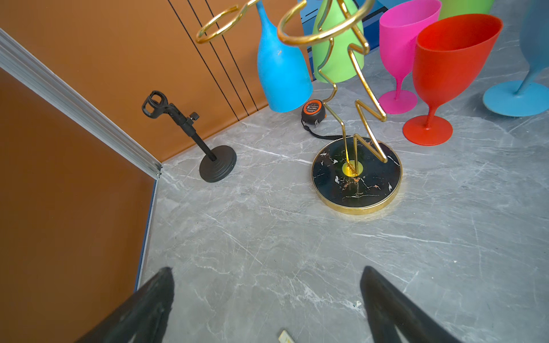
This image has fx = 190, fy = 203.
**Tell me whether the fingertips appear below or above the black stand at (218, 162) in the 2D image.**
below

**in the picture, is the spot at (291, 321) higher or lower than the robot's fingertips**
lower

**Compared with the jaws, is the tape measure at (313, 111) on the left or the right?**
right

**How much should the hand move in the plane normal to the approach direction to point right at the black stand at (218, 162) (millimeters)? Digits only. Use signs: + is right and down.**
[-134, 130]

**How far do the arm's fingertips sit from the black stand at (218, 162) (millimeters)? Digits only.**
443

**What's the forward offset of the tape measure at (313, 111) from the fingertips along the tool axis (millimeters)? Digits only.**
410

